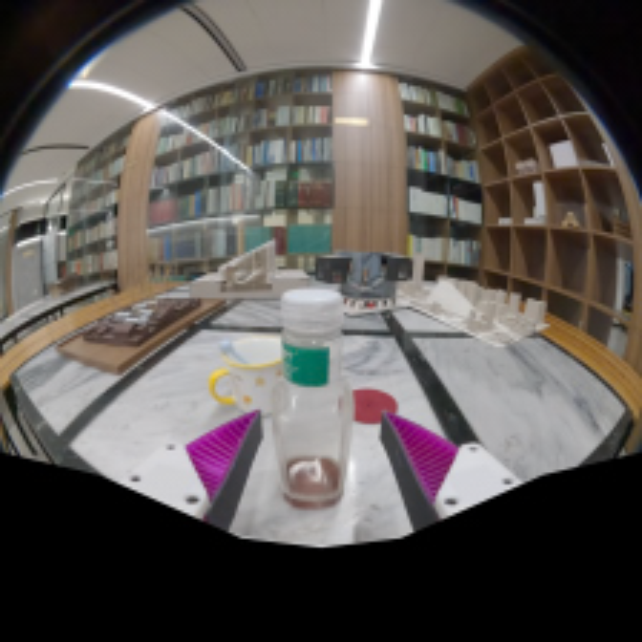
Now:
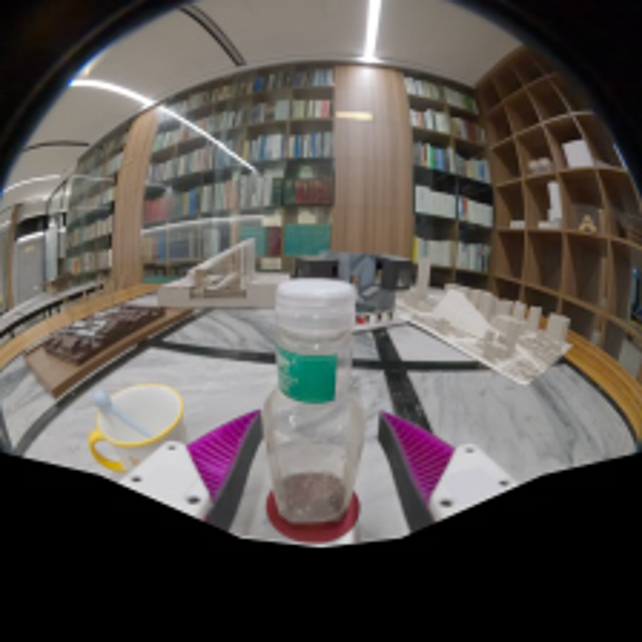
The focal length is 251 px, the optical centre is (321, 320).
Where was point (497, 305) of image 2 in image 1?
[482, 293]
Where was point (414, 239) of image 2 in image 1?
[408, 236]
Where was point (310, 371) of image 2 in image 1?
moved
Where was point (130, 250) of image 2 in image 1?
[136, 251]
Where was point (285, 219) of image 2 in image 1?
[288, 219]
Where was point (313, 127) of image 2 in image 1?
[313, 133]
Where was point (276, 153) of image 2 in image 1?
[278, 157]
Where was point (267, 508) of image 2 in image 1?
hidden
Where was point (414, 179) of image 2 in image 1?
[408, 181]
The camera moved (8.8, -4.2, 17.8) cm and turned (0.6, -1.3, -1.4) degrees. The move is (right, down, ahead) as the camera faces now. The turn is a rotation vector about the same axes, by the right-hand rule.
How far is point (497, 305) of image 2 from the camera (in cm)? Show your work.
In image 1: (482, 293)
Lens distortion: too large to triangulate
Estimated depth ≈ 83.5 cm
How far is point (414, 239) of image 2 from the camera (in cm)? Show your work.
In image 1: (408, 236)
Lens distortion: too large to triangulate
Estimated depth ≈ 209.4 cm
